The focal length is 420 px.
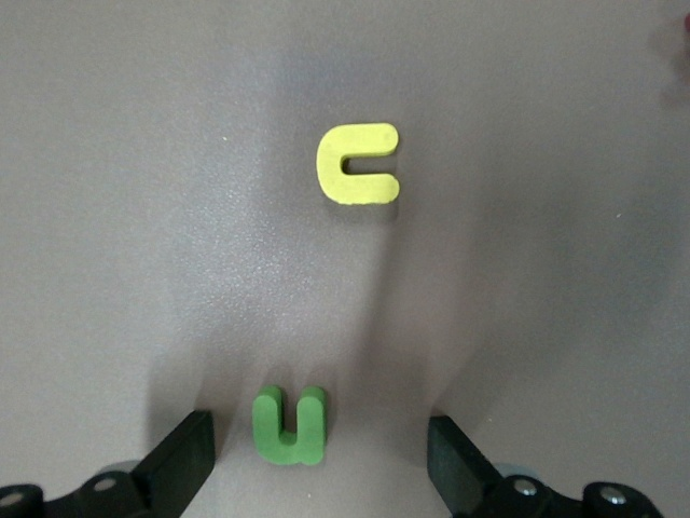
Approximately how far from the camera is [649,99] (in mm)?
125

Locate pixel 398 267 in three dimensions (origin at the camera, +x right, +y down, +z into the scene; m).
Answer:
(0.016, 0.001, 0.134)

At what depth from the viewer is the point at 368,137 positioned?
12.4 cm

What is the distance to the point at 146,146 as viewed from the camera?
0.133 meters

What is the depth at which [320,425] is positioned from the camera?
135mm

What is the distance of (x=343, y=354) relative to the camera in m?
0.138

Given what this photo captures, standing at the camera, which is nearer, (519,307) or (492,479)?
(492,479)

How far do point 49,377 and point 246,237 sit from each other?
0.086 metres

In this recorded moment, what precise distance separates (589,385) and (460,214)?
0.071 m

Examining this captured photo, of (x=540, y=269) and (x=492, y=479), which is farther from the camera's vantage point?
(x=540, y=269)

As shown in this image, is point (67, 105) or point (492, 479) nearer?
point (492, 479)

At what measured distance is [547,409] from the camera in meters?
0.137

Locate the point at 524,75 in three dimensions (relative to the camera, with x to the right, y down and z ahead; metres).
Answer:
(0.053, -0.057, 0.126)

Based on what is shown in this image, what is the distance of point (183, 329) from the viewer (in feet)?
0.458

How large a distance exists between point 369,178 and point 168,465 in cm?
10.0

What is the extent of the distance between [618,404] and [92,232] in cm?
18.2

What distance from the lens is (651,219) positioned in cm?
12.9
